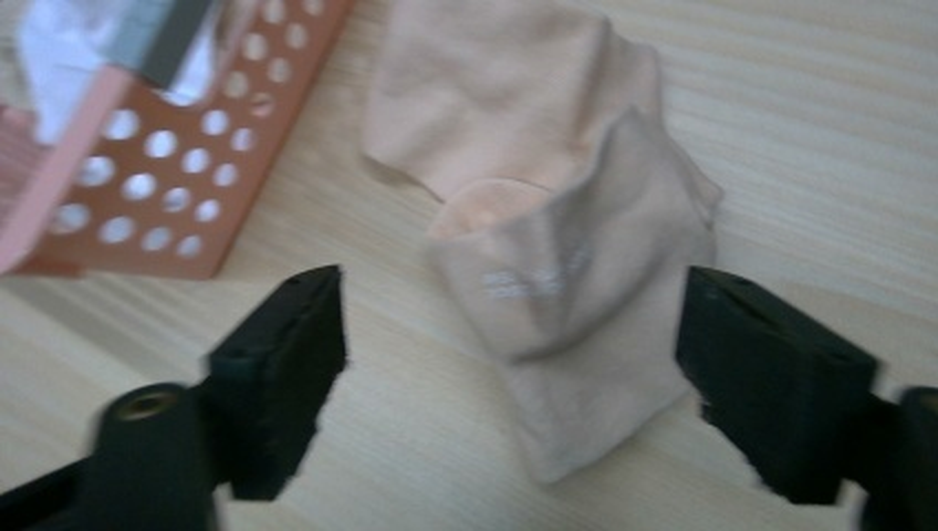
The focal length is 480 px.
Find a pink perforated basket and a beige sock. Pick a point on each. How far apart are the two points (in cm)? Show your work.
Pink perforated basket: at (129, 202), depth: about 14.5 cm
Beige sock: at (516, 107), depth: about 17.9 cm
Difference across the image: about 12.8 cm
Depth difference = 17.9 - 14.5 = 3.4 cm
Total distance = sqrt(difference across the image^2 + depth difference^2) = sqrt(12.8^2 + 3.4^2) = 13.2 cm
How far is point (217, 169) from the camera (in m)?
0.172
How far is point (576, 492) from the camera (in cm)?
16.0
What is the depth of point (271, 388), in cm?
6.3
